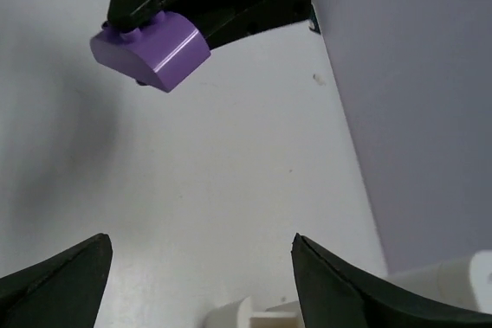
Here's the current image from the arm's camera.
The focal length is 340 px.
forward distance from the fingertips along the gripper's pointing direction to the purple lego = 74 millimeters.
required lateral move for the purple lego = Left.
